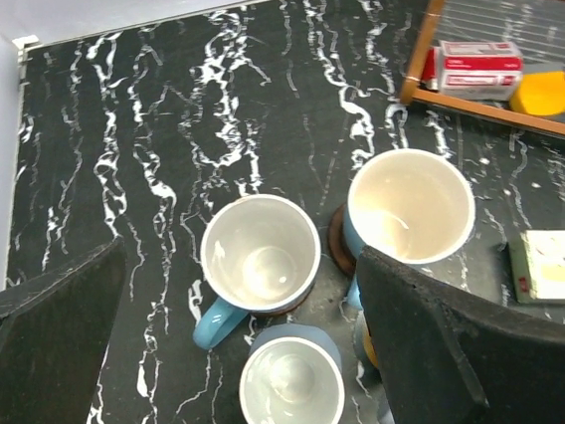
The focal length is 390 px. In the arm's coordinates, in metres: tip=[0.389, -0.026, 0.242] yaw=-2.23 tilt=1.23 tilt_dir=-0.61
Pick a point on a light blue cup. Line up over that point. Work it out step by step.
Light blue cup: at (261, 247)
Where the gripper would land: (271, 310)
Error right in the image: about -0.008 m
Error up in the image: about 0.054 m
Image right, in the arm's axes = (cos(yaw), sin(yaw)) = (cos(-2.23), sin(-2.23)) = (-0.612, -0.790)
Image up, in the arm's axes = (-sin(yaw), cos(yaw)) = (0.790, -0.612)
Move = error right * image right + error up * image up = -0.008 * (-0.612, -0.790) + 0.054 * (0.790, -0.612) = (0.048, -0.027) m
New position = tip + move = (0.389, -0.026) + (0.048, -0.027) = (0.437, -0.053) m
Distance to move = sqrt(0.048^2 + (-0.027)^2) = 0.055 m
Already lined up (within 0.02 m)? 0.055 >= 0.02, so no
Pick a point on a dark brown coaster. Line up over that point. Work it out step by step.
Dark brown coaster: at (340, 252)
Where the gripper would land: (271, 310)
Error right in the image: about 0.065 m
Error up in the image: about 0.050 m
Image right, in the arm's axes = (cos(yaw), sin(yaw)) = (cos(-2.23), sin(-2.23)) = (-0.612, -0.790)
Image up, in the arm's axes = (-sin(yaw), cos(yaw)) = (0.790, -0.612)
Move = error right * image right + error up * image up = 0.065 * (-0.612, -0.790) + 0.050 * (0.790, -0.612) = (0.000, -0.082) m
New position = tip + move = (0.389, -0.026) + (0.000, -0.082) = (0.389, -0.108) m
Distance to move = sqrt(0.000^2 + (-0.082)^2) = 0.082 m
Already lined up (within 0.02 m)? 0.082 >= 0.02, so no
